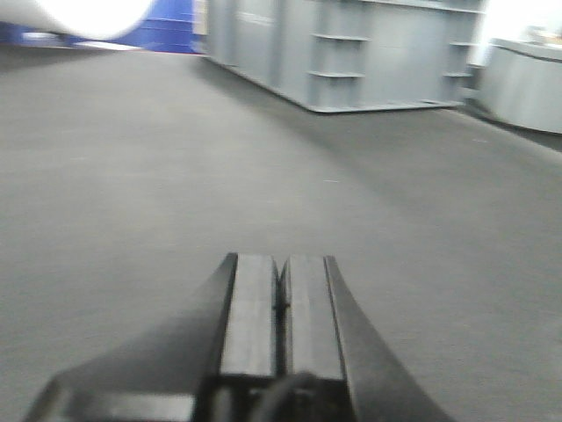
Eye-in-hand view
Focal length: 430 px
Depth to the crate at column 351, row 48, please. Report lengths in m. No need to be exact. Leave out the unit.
0.78

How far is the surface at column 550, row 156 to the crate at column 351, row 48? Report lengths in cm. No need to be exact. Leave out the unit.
38

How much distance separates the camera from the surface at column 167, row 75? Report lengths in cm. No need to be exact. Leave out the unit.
95

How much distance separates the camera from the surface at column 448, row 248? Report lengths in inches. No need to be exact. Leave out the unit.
16

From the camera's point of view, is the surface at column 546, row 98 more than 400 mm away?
Yes.

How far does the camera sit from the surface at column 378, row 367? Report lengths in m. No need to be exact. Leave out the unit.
0.07

